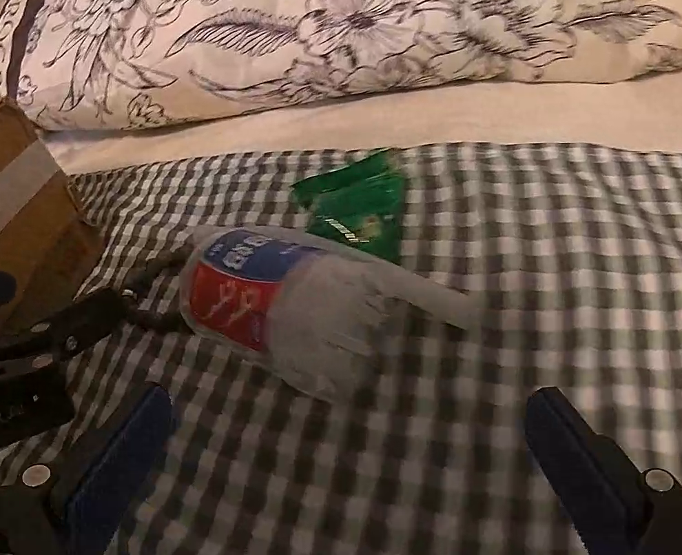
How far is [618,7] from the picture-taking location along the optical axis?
0.255 m

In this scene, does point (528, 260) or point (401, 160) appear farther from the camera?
point (401, 160)

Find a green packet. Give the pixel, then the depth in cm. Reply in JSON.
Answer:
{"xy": [357, 208], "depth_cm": 22.5}

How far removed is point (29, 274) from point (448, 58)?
36.0cm

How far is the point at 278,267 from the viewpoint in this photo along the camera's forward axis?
174 mm

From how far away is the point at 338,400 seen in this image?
0.190 metres

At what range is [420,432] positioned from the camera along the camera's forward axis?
17.1 centimetres

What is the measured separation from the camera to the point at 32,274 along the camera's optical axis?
23.6 cm

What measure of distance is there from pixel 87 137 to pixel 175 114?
0.733 feet

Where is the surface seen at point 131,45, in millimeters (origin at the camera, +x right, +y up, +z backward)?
(-217, 236, -352)

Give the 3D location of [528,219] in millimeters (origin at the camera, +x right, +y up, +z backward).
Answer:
(102, 31, -215)

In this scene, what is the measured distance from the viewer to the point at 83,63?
0.361m

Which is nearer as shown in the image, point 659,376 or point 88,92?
point 659,376

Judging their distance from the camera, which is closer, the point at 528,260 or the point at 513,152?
the point at 528,260

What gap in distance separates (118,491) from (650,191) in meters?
0.286

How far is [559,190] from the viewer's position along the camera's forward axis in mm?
218

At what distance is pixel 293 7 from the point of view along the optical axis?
314 millimetres

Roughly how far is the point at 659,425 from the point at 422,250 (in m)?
0.152
